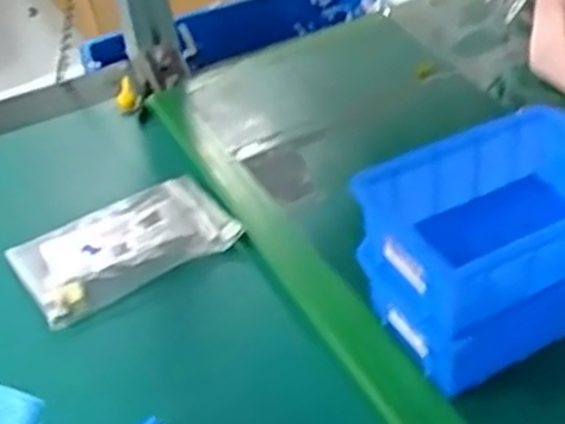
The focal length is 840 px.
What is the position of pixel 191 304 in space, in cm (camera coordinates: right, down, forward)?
(-6.2, 6.2, 57.6)

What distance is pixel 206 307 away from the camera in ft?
1.905

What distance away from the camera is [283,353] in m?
0.604

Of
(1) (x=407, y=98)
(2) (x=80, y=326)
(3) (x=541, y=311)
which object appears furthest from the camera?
(1) (x=407, y=98)

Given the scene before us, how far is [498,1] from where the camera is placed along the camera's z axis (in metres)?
0.767

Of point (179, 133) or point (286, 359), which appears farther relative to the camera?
point (179, 133)

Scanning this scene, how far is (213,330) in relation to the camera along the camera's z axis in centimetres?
58.6

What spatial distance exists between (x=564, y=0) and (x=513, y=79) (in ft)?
0.304

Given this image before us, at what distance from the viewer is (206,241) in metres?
0.590

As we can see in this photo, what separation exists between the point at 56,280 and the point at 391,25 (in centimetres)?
37.5

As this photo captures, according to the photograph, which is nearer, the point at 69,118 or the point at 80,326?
the point at 80,326

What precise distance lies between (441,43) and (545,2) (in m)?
0.152

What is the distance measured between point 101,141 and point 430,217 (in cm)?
32.8

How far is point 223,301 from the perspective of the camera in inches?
22.92

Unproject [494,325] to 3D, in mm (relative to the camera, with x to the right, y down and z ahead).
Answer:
(113, 61, 446)

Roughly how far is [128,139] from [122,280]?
0.183m

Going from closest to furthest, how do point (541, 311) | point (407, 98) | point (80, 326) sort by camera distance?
point (541, 311) → point (80, 326) → point (407, 98)

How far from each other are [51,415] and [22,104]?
28.9 cm

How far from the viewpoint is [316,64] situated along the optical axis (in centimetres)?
73.4

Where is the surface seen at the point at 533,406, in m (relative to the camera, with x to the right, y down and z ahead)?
(0.160, 0.124, 0.533)

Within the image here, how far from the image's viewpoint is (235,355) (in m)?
0.595

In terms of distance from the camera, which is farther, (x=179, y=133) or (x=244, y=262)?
(x=179, y=133)

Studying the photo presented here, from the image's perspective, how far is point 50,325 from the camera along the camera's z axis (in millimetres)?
551
